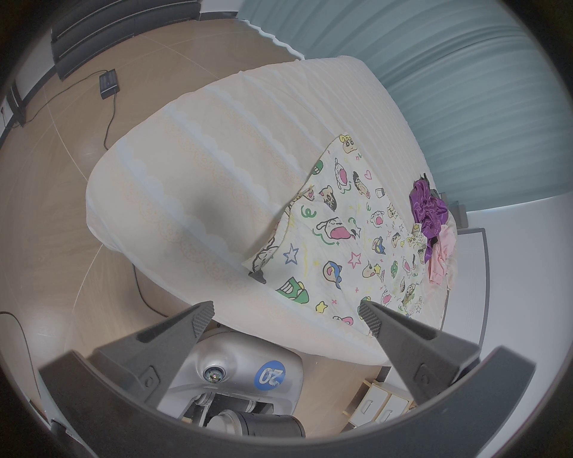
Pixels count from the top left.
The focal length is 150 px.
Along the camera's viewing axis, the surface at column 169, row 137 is 13 centimetres out.
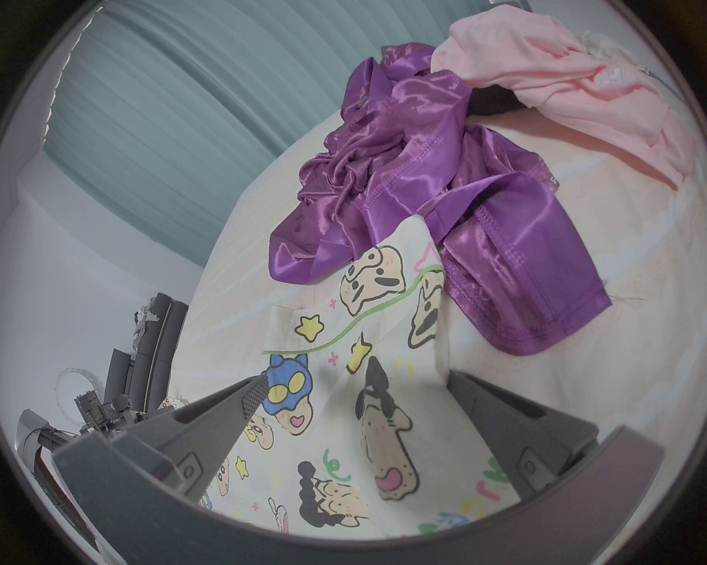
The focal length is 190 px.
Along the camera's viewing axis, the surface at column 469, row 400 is 7 centimetres out.
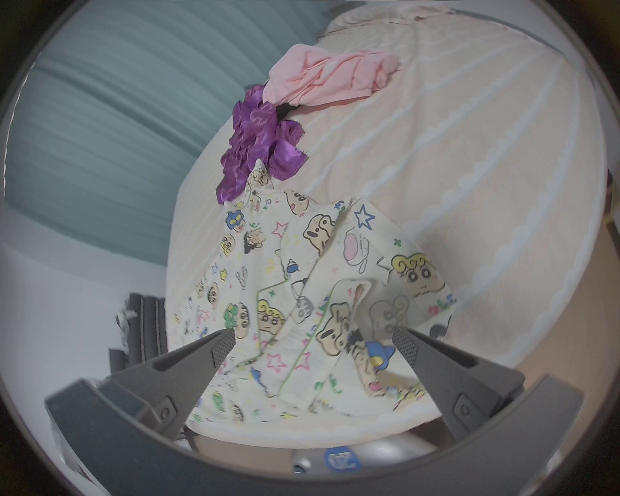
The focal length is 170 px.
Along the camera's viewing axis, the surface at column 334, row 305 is 16 centimetres out.
